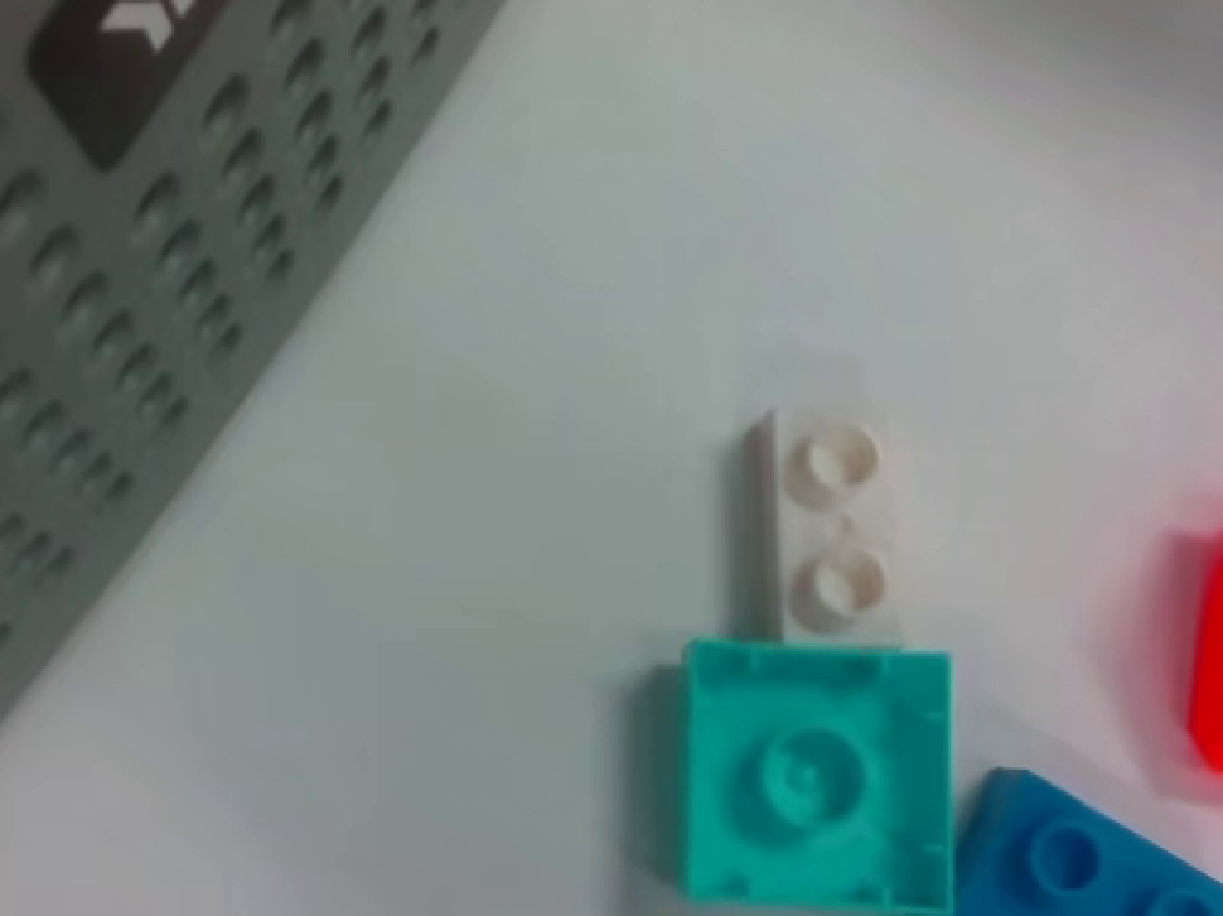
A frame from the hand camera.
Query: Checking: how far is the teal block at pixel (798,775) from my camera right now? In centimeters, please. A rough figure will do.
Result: About 19 cm
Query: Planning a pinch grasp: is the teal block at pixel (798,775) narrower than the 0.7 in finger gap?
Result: No
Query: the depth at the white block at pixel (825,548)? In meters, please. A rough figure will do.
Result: About 0.20 m
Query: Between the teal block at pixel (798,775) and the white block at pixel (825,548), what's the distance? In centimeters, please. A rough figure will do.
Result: About 3 cm
